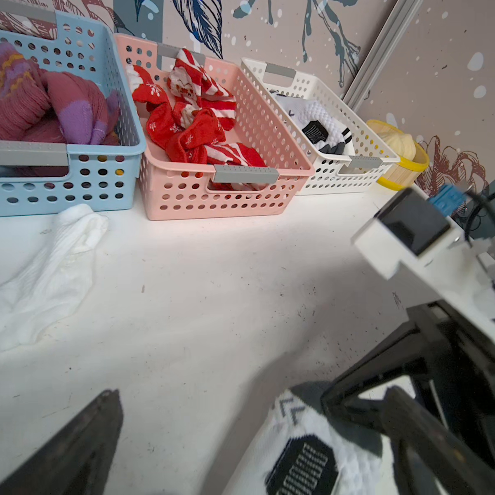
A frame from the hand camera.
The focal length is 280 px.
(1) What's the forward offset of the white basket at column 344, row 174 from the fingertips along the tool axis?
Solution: 39.6 cm
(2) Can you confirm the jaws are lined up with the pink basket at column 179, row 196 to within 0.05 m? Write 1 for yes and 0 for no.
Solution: 0
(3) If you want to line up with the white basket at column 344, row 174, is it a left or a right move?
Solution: Right
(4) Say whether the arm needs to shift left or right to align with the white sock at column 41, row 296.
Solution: Left
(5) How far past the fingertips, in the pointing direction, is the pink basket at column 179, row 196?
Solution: 23.3 cm
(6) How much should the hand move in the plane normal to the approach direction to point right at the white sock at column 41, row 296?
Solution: Left: 16.0 cm, down: 4.5 cm
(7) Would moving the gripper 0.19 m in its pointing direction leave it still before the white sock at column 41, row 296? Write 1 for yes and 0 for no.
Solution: 0
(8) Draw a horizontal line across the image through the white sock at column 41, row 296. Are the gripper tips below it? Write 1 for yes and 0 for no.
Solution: 1
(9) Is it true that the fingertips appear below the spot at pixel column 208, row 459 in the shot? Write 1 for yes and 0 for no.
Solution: 0
